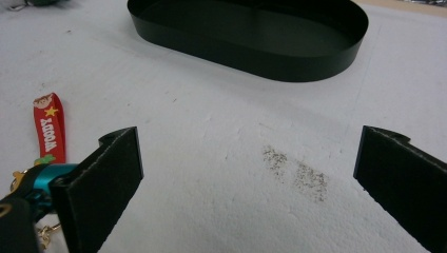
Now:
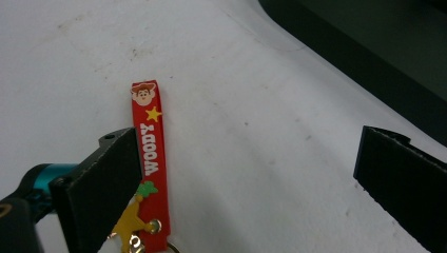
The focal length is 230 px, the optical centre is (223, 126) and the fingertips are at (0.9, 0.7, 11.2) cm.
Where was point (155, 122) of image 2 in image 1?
[52, 116]
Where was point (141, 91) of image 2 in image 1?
[41, 100]
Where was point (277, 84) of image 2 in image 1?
[152, 76]
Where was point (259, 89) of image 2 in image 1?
[138, 82]
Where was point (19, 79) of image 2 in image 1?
out of view
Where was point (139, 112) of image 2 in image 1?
[39, 113]
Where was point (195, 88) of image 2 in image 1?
[90, 93]
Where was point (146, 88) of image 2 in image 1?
[44, 97]
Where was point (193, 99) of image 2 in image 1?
[88, 101]
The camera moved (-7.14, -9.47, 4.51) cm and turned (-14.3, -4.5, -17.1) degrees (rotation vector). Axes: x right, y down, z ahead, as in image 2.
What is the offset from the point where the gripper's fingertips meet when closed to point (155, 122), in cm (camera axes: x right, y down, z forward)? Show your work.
In image 1: (52, 116)
Lens distortion: small
Corrected for the turn = (52, 116) rotated by (14.3, 4.5, 17.1) degrees = (87, 10)
Disparity in y = 10 − 122 = -112 px
Pixels from centre = 10 − 126 = -116 px
Depth = (focal length × move down − pixels from centre × move ahead) / disparity = (230 × (-9.47) − (-116) × 4.51) / (-112) = (-2178.1 − (-523.16)) / (-112) = -1654.94 / (-112) = 14.8 cm
Right of the camera = (x − centre x) × depth / focal length = (155 − 223) × 14.8 / 230 = -4.4 cm
Down from the camera = (y − centre y) × depth / focal length = (122 − 126) × 14.8 / 230 = -0.3 cm
Offset = (right, down, depth) − fingertips = (-4.4, -0.3, 14.8) − (0.9, 0.7, 11.2) = (-5.3, -1.0, 3.6) cm
Between the fingers? no
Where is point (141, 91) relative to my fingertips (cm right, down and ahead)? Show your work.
In image 1: (41, 100)
Lens distortion: small
Corrected for the turn = (41, 100) rotated by (14.3, 4.5, 17.1) degrees = (78, -10)
Disparity in y = -10 − 91 = -101 px
Pixels from centre = -10 − 126 = -136 px
Depth = (focal length × move down − pixels from centre × move ahead) / disparity = (230 × (-9.47) − (-136) × 4.51) / (-101) = (-2178.1 − (-613.36)) / (-101) = -1564.74 / (-101) = 15.5 cm
Right of the camera = (x − centre x) × depth / focal length = (141 − 223) × 15.5 / 230 = -5.5 cm
Down from the camera = (y − centre y) × depth / focal length = (91 − 126) × 15.5 / 230 = -2.4 cm
Offset = (right, down, depth) − fingertips = (-5.5, -2.4, 15.5) − (0.9, 0.7, 11.2) = (-6.4, -3.1, 4.3) cm
Between the fingers? no
